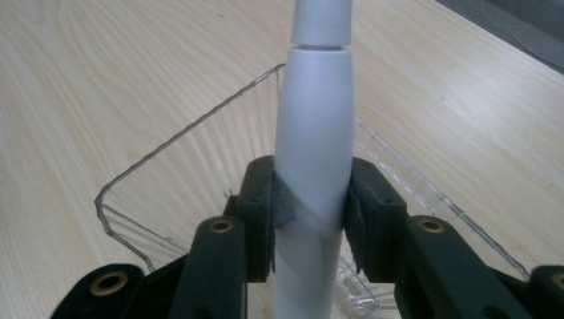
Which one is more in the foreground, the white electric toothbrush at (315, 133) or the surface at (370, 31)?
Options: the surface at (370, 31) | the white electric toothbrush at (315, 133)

the white electric toothbrush at (315, 133)

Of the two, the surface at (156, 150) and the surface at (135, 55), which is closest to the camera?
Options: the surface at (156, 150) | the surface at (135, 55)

the surface at (156, 150)

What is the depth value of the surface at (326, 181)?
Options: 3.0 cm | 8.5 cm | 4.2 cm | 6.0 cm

8.5 cm

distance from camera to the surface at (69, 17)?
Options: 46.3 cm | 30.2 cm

30.2 cm

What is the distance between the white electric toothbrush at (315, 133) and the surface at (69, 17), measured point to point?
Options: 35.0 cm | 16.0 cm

35.0 cm

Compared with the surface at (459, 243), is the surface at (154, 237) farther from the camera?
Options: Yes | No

Yes

